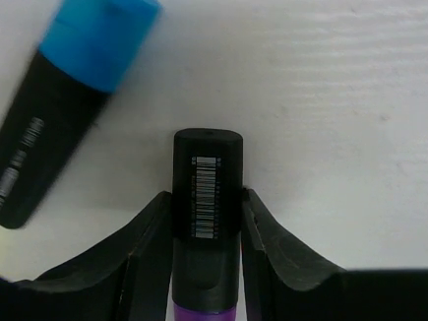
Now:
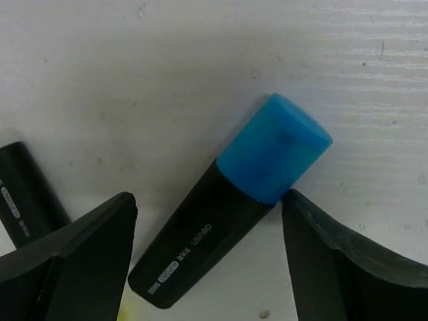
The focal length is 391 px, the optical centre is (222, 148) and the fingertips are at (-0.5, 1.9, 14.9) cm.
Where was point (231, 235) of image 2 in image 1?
[68, 130]
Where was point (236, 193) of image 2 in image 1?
[63, 78]
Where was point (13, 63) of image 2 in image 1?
out of view
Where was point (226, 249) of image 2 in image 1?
[67, 149]
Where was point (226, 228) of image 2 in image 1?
[62, 123]
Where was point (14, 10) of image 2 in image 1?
out of view
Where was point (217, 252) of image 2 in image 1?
[57, 153]
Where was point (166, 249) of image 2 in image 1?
out of view
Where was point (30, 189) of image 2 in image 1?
out of view
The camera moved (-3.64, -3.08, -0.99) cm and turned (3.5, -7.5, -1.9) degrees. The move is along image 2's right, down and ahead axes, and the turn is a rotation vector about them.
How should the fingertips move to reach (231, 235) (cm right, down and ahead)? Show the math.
In image 1: (68, 130)
Lens distortion: small
With the camera's turn undone = (68, 130) rotated by (-3.5, 7.5, 1.9) degrees = (125, 150)
Parallax in x = 125 - 231 = -106 px
Pixels from centre = 125 - 222 = -97 px
Depth = (focal length * move right - pixels from centre * move ahead) / parallax = (391 * (-3.64) - (-97) * (-0.99)) / (-106) = (-1423.24 - 96.03) / (-106) = -1519.27 / (-106) = 14.3 cm
Right of the camera = (x - centre x) * depth / focal length = (231 - 222) * 14.3 / 391 = 0.3 cm
Down from the camera = (y - centre y) * depth / focal length = (235 - 148) * 14.3 / 391 = 3.2 cm
From the fingertips = (right, down, depth) - fingertips = (0.3, 3.2, 14.3) - (-0.5, 1.9, 14.9) = (0.8, 1.3, -0.6) cm
Is that point where the fingertips would close? yes
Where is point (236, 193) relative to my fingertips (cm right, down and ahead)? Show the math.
In image 1: (63, 78)
Lens distortion: small
With the camera's turn undone = (63, 78) rotated by (-3.5, 7.5, 1.9) degrees = (123, 101)
Parallax in x = 123 - 236 = -113 px
Pixels from centre = 123 - 222 = -99 px
Depth = (focal length * move right - pixels from centre * move ahead) / parallax = (391 * (-3.64) - (-99) * (-0.99)) / (-113) = (-1423.24 - 98.01) / (-113) = -1521.25 / (-113) = 13.5 cm
Right of the camera = (x - centre x) * depth / focal length = (236 - 222) * 13.5 / 391 = 0.5 cm
Down from the camera = (y - centre y) * depth / focal length = (193 - 148) * 13.5 / 391 = 1.6 cm
From the fingertips = (right, down, depth) - fingertips = (0.5, 1.6, 13.5) - (-0.5, 1.9, 14.9) = (1.0, -0.3, -1.4) cm
Is that point where the fingertips would close? maybe
